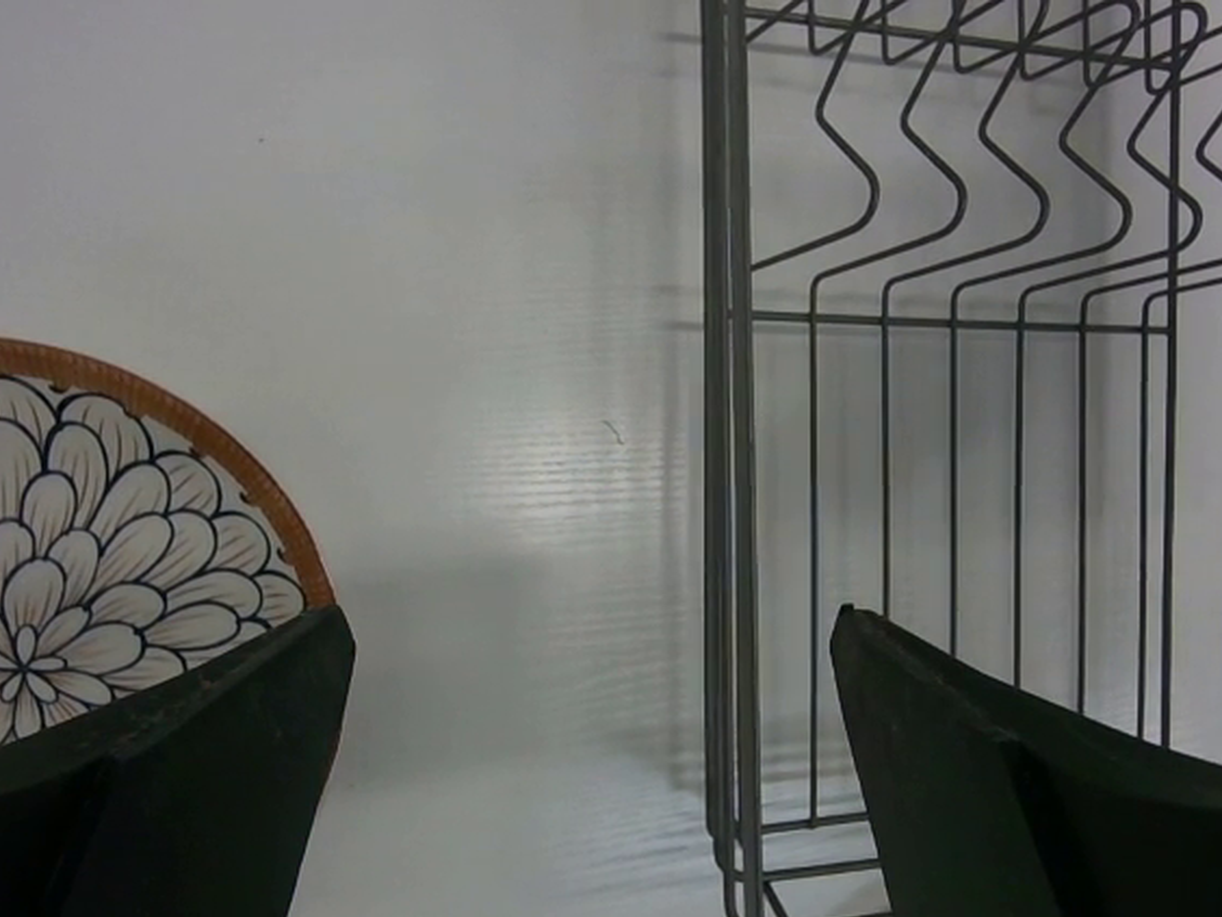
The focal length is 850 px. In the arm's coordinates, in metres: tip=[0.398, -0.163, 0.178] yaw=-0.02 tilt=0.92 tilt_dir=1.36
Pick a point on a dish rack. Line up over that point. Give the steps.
Dish rack: at (1010, 226)
Going straight down, the gripper lands at: (490, 582)
Offset right in the image ≈ 0.215 m
Offset up in the image ≈ 0.146 m
Image right, in the arm's axes = (cos(yaw), sin(yaw)) = (cos(-0.02), sin(-0.02)) = (1.000, -0.020)
Image up, in the arm's axes = (-sin(yaw), cos(yaw)) = (0.020, 1.000)
Move = offset right × image right + offset up × image up = 0.215 × (1.000, -0.020) + 0.146 × (0.020, 1.000) = (0.218, 0.142) m
Goal = tip + move = (0.398, -0.163) + (0.218, 0.142) = (0.616, -0.021) m
Distance to move = √(0.218² + 0.142²) = 0.260 m
Lined up before the move (within 0.02 m)? 0.260 ≥ 0.02, so no
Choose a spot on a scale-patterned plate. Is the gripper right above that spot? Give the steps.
Scale-patterned plate: at (109, 543)
Going straight down, the gripper lands at: (490, 582)
Offset right in the image ≈ -0.123 m
Offset up in the image ≈ 0.016 m
Image right, in the arm's axes = (cos(yaw), sin(yaw)) = (cos(-0.02), sin(-0.02)) = (1.000, -0.020)
Image up, in the arm's axes = (-sin(yaw), cos(yaw)) = (0.020, 1.000)
Move = offset right × image right + offset up × image up = -0.123 × (1.000, -0.020) + 0.016 × (0.020, 1.000) = (-0.123, 0.018) m
Goal = tip + move = (0.398, -0.163) + (-0.123, 0.018) = (0.275, -0.145) m
Distance to move = √((-0.123)² + 0.018²) = 0.124 m
Lined up (within 0.02 m)? 0.124 ≥ 0.02, so no
